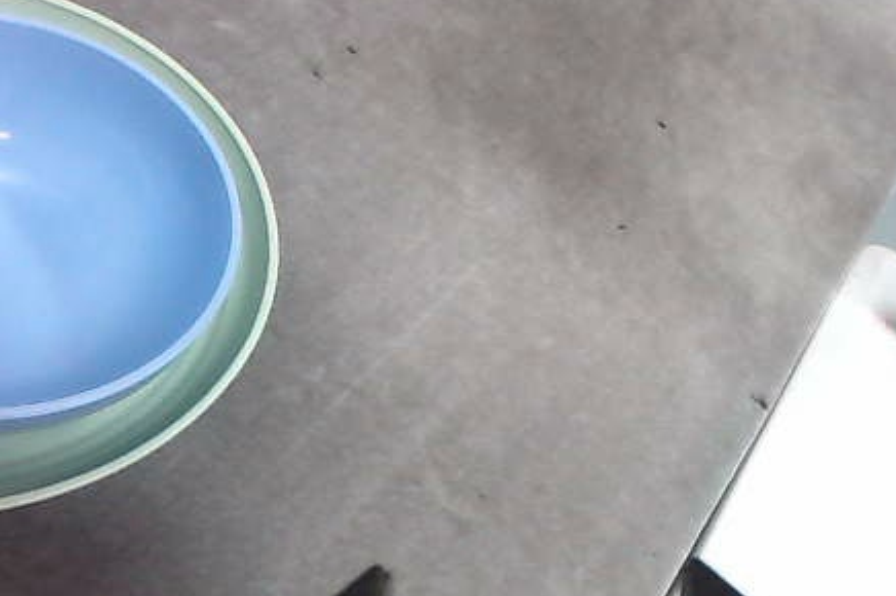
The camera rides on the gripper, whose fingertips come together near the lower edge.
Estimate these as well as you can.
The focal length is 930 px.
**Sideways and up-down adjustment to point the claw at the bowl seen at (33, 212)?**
6.8 in to the left, then 0.4 in up

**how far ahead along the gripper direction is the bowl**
About 8.3 in

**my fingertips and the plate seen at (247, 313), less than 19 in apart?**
Yep

